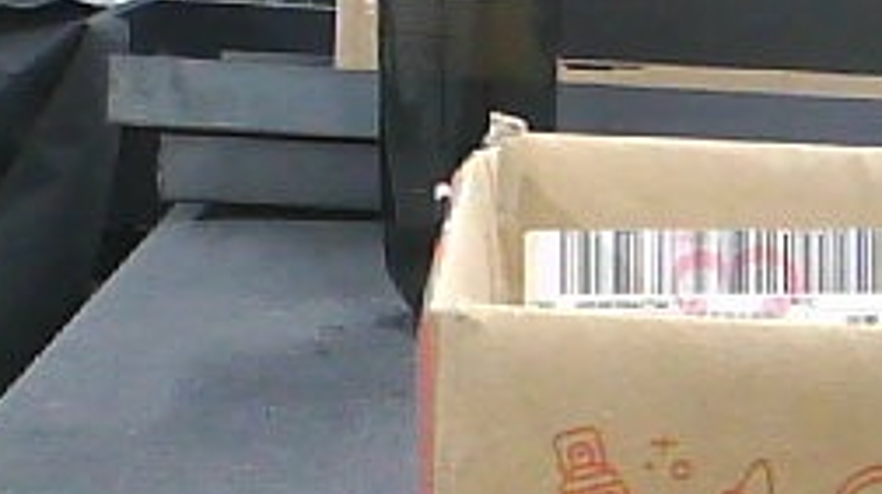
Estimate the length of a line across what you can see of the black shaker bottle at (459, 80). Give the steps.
Real size ≈ 7.5 cm
Opposite edges: (379, 80), (554, 80)
Size in pixels = 554 − 379 = 175 px
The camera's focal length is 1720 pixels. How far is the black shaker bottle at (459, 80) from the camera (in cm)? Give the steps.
Distance from the camera = focal length × real size ÷ size in pixels = 1720 × 7.5 ÷ 175 = 73.7 cm
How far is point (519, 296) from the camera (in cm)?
39.4
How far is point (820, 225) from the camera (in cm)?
40.0
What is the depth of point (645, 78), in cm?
93.6
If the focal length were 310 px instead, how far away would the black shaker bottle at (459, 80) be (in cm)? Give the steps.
Distance from the camera = focal length × real size ÷ size in pixels = 310 × 7.5 ÷ 175 = 13.3 cm
